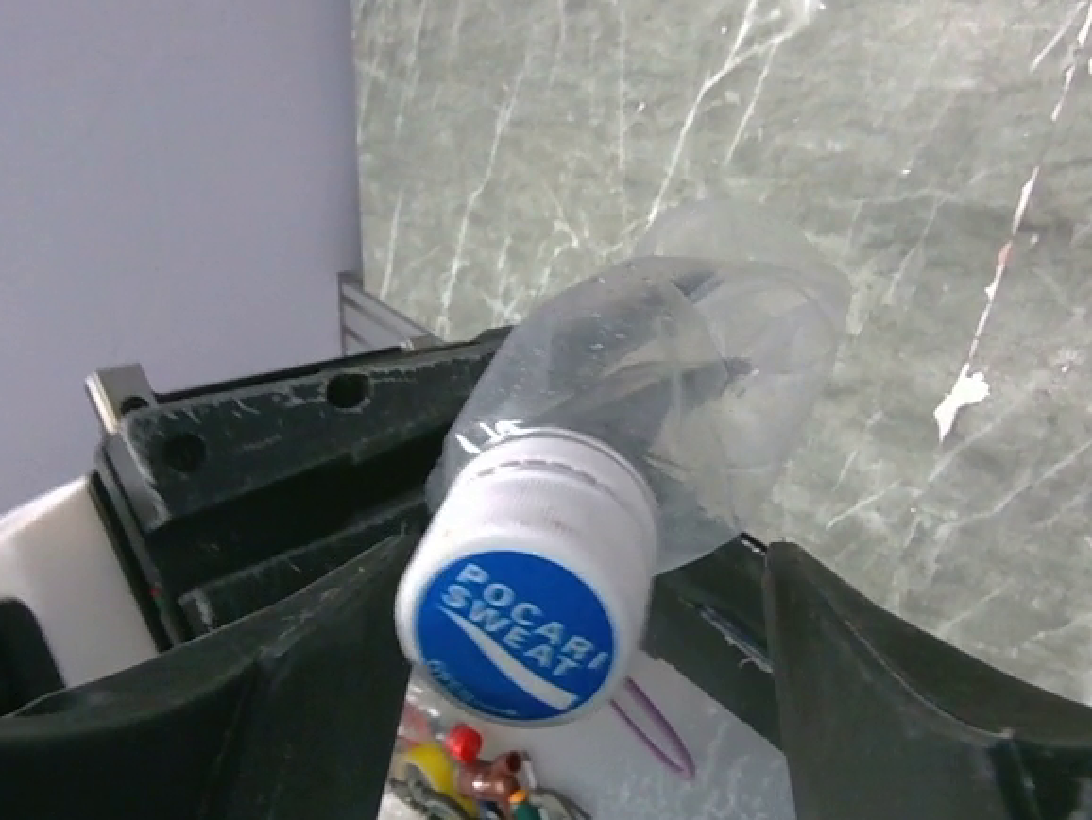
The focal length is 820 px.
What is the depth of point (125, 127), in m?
0.55
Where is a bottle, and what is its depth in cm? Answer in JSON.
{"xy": [622, 439], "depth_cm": 12.5}
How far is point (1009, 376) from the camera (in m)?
0.33
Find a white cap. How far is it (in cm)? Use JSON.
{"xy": [528, 577], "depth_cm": 9.5}
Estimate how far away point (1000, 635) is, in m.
0.36
